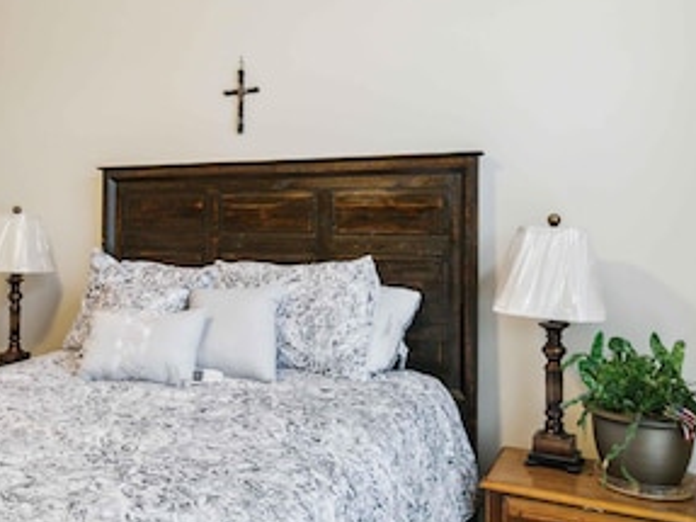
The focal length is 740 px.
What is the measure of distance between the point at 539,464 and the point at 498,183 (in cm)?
97

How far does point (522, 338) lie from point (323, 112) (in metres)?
1.15

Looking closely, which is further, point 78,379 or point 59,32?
point 59,32

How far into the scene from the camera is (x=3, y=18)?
11.9ft

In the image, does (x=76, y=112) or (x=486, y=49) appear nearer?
(x=486, y=49)

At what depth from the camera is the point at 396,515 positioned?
188cm

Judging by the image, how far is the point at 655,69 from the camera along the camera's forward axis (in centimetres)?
261

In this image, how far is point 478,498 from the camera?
9.01 ft

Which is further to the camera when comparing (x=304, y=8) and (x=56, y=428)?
(x=304, y=8)

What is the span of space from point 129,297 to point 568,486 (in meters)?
1.55

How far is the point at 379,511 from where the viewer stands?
70.0 inches

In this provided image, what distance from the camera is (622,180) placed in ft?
8.72

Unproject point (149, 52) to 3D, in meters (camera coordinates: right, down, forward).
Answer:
(-0.94, -0.98, 3.33)

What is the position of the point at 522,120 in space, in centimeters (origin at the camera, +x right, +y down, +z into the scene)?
(60, -50, 276)

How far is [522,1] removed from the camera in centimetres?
274

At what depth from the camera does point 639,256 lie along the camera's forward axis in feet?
8.70

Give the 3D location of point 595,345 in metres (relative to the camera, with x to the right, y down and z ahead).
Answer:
(0.71, 0.25, 2.36)

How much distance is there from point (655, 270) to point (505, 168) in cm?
58

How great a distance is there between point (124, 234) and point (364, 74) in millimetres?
1285

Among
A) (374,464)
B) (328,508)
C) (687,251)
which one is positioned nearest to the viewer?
(328,508)

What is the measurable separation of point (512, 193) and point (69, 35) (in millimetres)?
2273

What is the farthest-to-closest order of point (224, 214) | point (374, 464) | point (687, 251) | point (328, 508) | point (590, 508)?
point (224, 214), point (687, 251), point (590, 508), point (374, 464), point (328, 508)

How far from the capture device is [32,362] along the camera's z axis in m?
2.69
